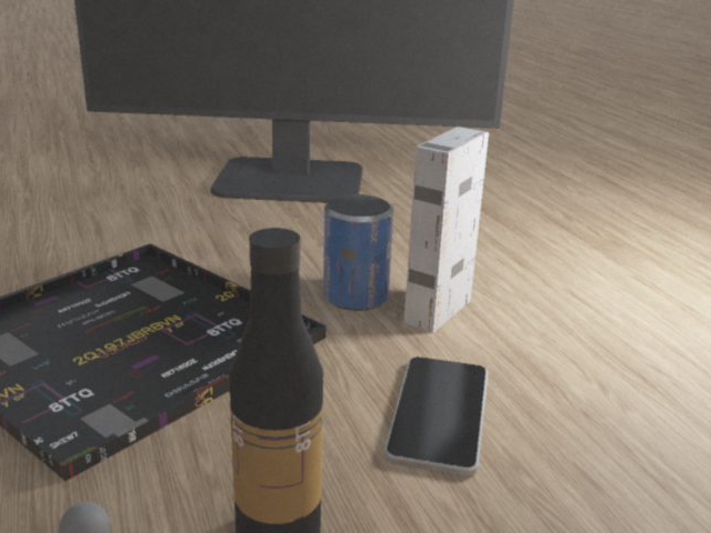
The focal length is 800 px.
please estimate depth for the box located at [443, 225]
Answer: 78.1 cm
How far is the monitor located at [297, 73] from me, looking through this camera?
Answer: 115.7 cm
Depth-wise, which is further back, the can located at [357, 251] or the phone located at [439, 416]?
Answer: the can
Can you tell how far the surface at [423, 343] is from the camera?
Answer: 81.1 cm
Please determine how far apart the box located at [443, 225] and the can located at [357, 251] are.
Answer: 10.2 cm
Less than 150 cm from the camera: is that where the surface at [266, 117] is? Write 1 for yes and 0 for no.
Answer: 1
